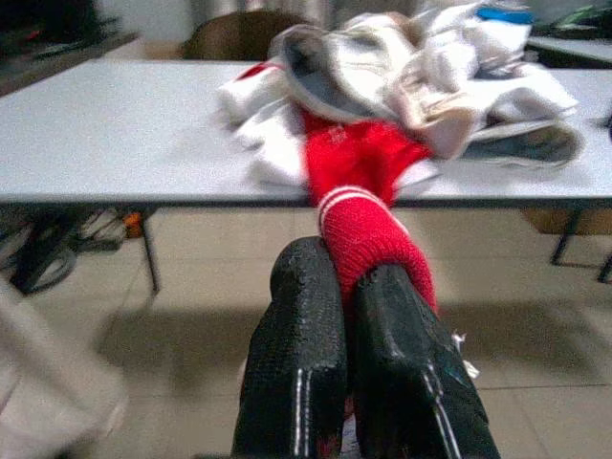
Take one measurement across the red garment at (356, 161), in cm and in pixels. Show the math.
Physical size ≈ 10.5 cm
Edges: (307, 161), (411, 163)
Apparent size = √((411 − 307)² + (163 − 161)²) = 104 px
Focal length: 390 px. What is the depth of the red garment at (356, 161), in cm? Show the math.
Depth = focal length × physical size / apparent size = 390 × 10.5 / 104 = 39.4 cm
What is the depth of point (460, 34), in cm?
45.6
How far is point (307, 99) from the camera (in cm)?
42.8
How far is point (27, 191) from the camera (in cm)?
36.3
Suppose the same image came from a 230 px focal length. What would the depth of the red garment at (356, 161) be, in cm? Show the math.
Depth = focal length × physical size / apparent size = 230 × 10.5 / 104 = 23.2 cm
